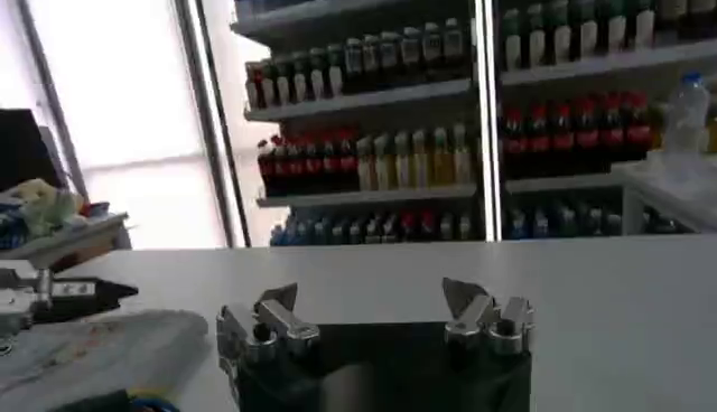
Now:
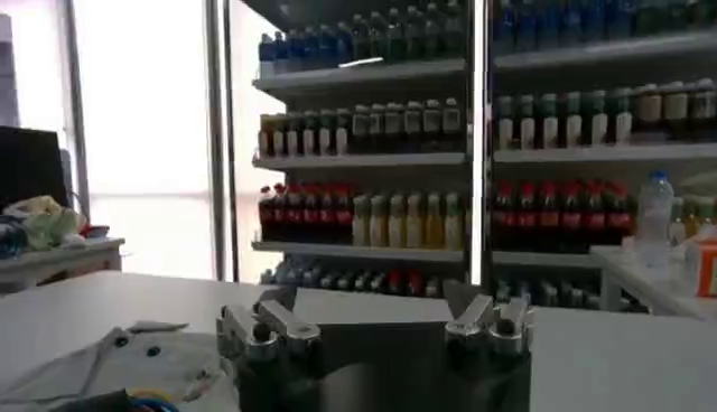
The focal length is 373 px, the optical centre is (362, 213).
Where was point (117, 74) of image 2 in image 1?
[80, 36]
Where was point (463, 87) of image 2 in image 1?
[464, 4]
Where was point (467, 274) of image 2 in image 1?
[481, 206]
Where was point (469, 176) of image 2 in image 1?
[477, 103]
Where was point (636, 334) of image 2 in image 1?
[688, 257]
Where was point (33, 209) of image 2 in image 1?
[26, 195]
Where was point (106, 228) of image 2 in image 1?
[107, 204]
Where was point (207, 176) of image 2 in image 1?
[199, 135]
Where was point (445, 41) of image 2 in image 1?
out of view
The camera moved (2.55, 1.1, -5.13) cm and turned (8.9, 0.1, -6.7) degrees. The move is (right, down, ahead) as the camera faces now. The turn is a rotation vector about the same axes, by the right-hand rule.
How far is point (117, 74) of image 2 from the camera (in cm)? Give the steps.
In image 1: (80, 36)
Lens distortion: small
Corrected for the turn = (80, 36) rotated by (-8.9, -0.1, 6.7) degrees = (115, 73)
Disparity in x = 115 − 117 = -2 px, too small to triangulate
Depth by eye ≈ 257.8 cm
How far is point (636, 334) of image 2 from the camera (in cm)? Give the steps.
In image 1: (688, 257)
Lens distortion: small
Corrected for the turn = (688, 257) rotated by (-8.9, -0.1, 6.7) degrees = (689, 357)
Disparity in x = 689 − 636 = 53 px
Pixels from centre = 689 − 362 = 327 px
Depth = (focal length × move right − pixels from centre × move ahead) ÷ disparity = (373 × 2.55 − 327 × (-5.13)) ÷ 53 = (951.15 − (-1677.51)) ÷ 53 = 2628.66 ÷ 53 = 49.6 cm
